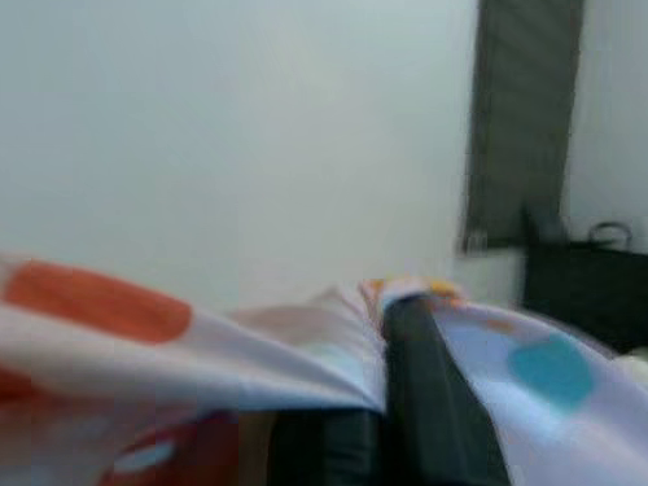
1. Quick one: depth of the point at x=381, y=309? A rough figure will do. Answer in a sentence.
The distance from the camera to the point at x=381, y=309 is 4 inches.
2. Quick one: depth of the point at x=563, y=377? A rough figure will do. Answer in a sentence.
The distance from the camera to the point at x=563, y=377 is 4 inches.
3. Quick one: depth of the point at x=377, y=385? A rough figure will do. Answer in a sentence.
The distance from the camera to the point at x=377, y=385 is 3 inches.
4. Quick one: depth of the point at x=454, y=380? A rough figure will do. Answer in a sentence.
The distance from the camera to the point at x=454, y=380 is 3 inches.
